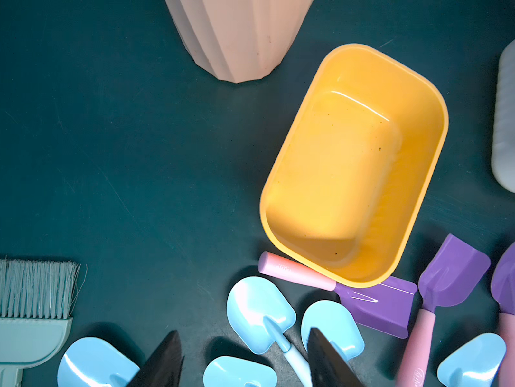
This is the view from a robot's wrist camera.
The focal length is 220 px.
How far from the tips of my gripper is the pointed blue shovel at 259,311?
Answer: 187mm.
distance left right from fingers to the yellow box at 343,194?
Answer: Right by 135mm.
How far forward must the end effector still travel before its fingertips draw level with the yellow box at 343,194?
Answer: 206mm.
